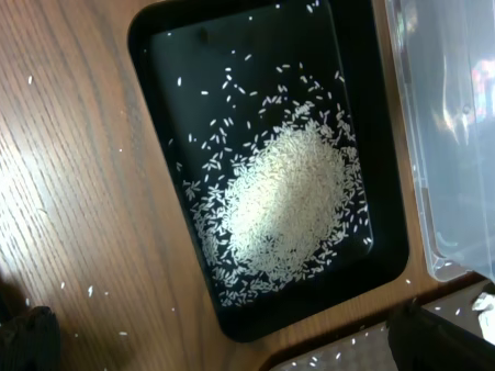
the black tray at <188, 33> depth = 278 millimetres
EE-frame vertical error the black tray at <188, 33> = up: 66 millimetres
the black tray at <188, 33> lateral side = left
